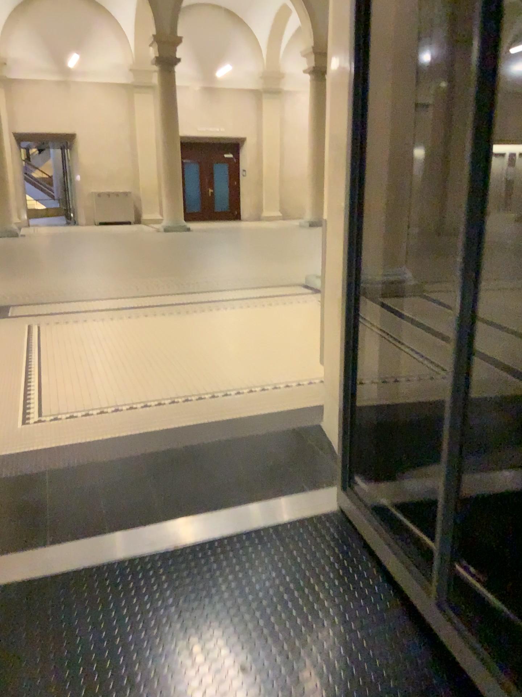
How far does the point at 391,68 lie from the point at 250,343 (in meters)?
2.97

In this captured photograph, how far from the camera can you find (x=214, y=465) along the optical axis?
8.52ft

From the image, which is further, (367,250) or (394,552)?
(367,250)

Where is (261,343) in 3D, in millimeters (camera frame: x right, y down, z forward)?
(9, 18, 4578)

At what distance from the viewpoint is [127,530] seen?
207cm

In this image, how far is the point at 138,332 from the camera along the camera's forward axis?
4992 millimetres

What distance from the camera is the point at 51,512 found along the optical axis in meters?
2.21

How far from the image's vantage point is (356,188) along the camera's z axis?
193cm

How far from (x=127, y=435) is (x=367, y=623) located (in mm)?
1648

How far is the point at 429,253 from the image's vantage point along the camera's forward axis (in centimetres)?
175

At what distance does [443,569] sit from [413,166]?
1193 millimetres

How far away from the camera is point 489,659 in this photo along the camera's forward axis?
4.68 feet

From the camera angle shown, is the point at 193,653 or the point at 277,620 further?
the point at 277,620

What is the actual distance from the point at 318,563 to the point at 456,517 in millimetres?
595

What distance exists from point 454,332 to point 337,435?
3.43 ft

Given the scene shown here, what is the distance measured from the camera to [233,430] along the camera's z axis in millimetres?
3023

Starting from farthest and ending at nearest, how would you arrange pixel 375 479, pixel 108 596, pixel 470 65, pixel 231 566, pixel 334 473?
1. pixel 334 473
2. pixel 375 479
3. pixel 231 566
4. pixel 108 596
5. pixel 470 65

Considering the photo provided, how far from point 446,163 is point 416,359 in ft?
1.99

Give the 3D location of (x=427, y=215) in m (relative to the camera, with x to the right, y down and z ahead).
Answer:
(0.50, -0.38, 1.75)

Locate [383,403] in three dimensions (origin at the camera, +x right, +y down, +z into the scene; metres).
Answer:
(0.43, 0.22, 2.01)

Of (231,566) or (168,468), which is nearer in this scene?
(231,566)

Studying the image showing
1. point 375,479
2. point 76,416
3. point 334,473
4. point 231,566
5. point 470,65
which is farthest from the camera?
point 76,416

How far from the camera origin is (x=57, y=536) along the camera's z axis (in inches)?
80.9
